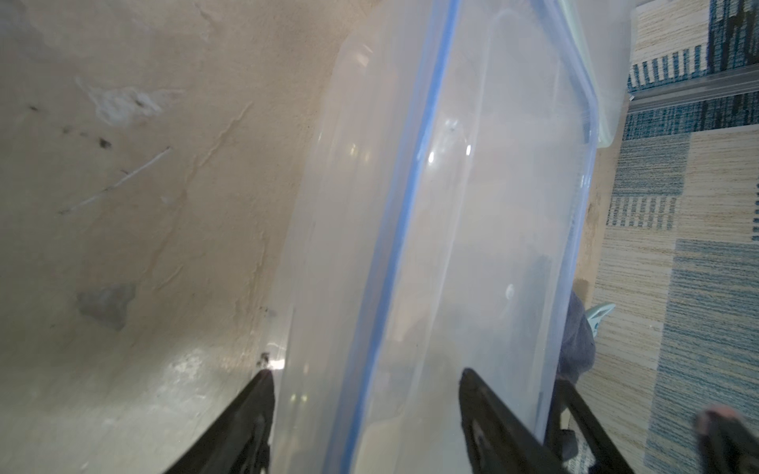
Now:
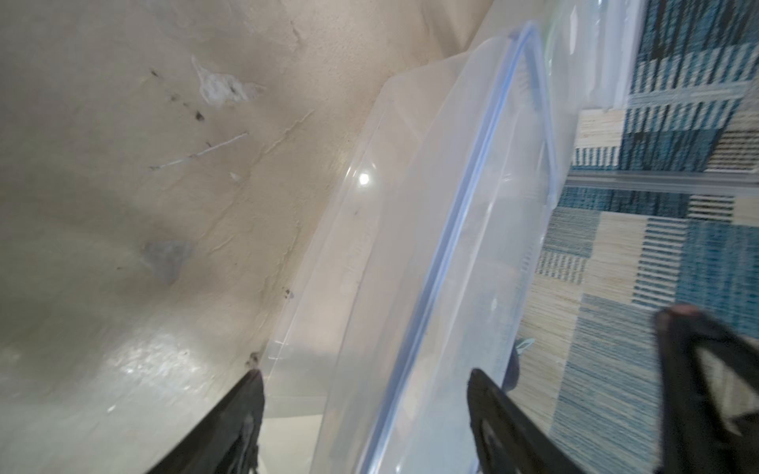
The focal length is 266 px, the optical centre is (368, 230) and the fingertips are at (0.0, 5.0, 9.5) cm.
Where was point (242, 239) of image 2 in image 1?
[194, 266]
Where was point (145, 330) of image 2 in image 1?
[101, 382]
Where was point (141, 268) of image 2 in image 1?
[78, 320]
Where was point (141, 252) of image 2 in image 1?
[74, 304]
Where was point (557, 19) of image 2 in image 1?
out of view
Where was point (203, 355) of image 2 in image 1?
[180, 394]
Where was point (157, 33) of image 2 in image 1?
[22, 61]
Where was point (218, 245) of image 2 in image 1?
[167, 278]
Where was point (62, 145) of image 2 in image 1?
out of view
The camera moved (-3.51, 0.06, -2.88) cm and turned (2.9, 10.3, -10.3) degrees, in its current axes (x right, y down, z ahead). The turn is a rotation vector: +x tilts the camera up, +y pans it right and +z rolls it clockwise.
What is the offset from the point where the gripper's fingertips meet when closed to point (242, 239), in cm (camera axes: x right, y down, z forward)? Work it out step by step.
Match in image 1: (194, 266)
Lens distortion: small
With the camera's turn undone = (194, 266) rotated by (-2.9, -10.3, 10.3) degrees = (109, 245)
Shift in x = 109 - 242 = -133 px
Pixels from centre = 109 - 368 = -259 px
Depth = (focal length · move right - pixels from centre · move ahead) / shift = (266 · (-3.51) - (-259) · (-2.88)) / (-133) = (-933.66 - 745.92) / (-133) = -1679.58 / (-133) = 12.6 cm
Right of the camera = (x - centre x) · depth / focal length = (242 - 368) · 12.6 / 266 = -6.0 cm
Down from the camera = (y - centre y) · depth / focal length = (239 - 230) · 12.6 / 266 = 0.4 cm
Offset = (right, down, depth) - fingertips = (-6.0, 0.4, 12.6) - (0.0, 5.0, 9.5) = (-6.0, -4.6, 3.1) cm
Between the fingers? no
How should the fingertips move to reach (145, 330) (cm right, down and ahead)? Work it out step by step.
Match in image 1: (101, 382)
Lens distortion: small
With the camera's turn undone = (101, 382) rotated by (-2.9, -10.3, 10.3) degrees = (-64, 372)
Shift in x = -64 - 145 = -209 px
Pixels from centre = -64 - 368 = -432 px
Depth = (focal length · move right - pixels from centre · move ahead) / shift = (266 · (-3.51) - (-432) · (-2.88)) / (-209) = (-933.66 - 1244.16) / (-209) = -2177.82 / (-209) = 10.4 cm
Right of the camera ≈ -8.7 cm
Down from the camera ≈ 3.7 cm
Offset = (right, down, depth) - fingertips = (-8.7, 3.7, 10.4) - (0.0, 5.0, 9.5) = (-8.7, -1.3, 0.9) cm
Between the fingers? no
